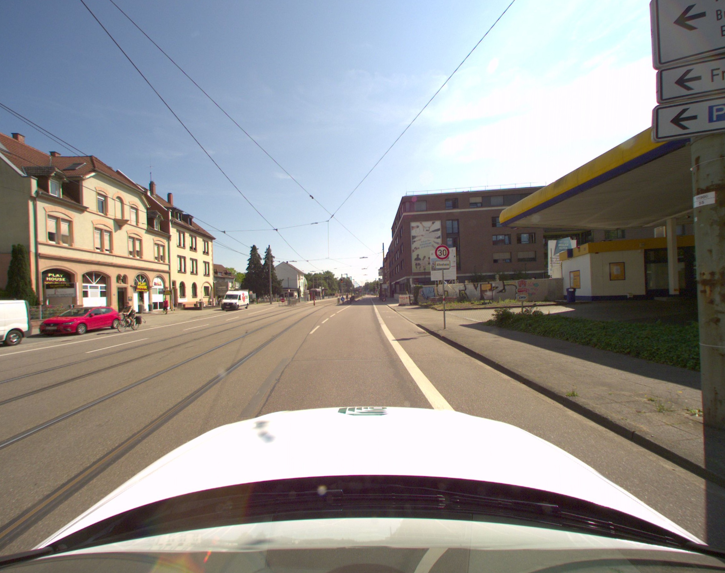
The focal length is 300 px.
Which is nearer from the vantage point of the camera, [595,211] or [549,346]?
[549,346]

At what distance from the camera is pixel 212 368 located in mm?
6486

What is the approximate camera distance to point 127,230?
3012 cm

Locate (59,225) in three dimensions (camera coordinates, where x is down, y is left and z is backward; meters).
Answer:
(-4.61, 23.44, -22.82)

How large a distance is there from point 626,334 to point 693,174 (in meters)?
5.03

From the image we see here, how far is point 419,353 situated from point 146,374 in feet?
20.3

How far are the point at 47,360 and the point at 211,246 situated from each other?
146 feet

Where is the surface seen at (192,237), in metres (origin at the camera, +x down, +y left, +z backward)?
(-6.92, 24.67, -43.01)

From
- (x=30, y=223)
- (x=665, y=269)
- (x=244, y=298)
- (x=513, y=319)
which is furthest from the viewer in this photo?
(x=244, y=298)

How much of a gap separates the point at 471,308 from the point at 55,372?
20451mm

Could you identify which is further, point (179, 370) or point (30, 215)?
point (30, 215)

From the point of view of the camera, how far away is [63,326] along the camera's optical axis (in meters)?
15.3

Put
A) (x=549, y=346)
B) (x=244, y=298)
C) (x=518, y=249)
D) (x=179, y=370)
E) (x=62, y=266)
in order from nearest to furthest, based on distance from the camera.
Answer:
(x=179, y=370) < (x=549, y=346) < (x=62, y=266) < (x=244, y=298) < (x=518, y=249)

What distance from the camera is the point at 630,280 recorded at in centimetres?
1761

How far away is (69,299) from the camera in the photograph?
934 inches

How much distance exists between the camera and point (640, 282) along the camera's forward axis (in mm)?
17570

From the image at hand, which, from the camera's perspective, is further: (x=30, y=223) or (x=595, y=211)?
(x=30, y=223)

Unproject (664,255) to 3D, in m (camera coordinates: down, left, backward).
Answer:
(-1.72, -17.17, -17.33)

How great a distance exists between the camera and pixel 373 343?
9.36m

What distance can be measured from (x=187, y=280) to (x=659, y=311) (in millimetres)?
46321

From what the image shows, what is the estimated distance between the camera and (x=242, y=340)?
1074 cm

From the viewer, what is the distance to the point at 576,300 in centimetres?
1981

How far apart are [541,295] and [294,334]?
2052 cm
